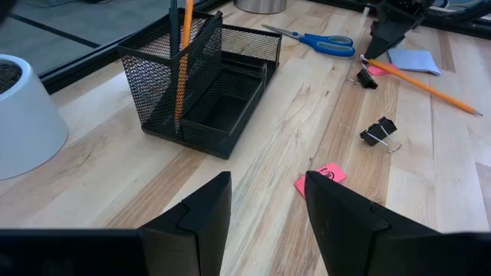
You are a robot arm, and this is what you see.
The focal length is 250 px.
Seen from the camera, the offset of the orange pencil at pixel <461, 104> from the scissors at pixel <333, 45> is 154 millimetres right, 116 millimetres down and 86 millimetres back.
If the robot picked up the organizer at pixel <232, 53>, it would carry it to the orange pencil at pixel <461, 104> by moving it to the right in the frame.
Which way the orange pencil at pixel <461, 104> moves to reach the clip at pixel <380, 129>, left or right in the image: left.
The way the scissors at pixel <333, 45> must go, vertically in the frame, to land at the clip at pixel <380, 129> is down.
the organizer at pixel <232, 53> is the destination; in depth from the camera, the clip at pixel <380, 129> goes farther
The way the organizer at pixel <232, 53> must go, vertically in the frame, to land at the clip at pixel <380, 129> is down.
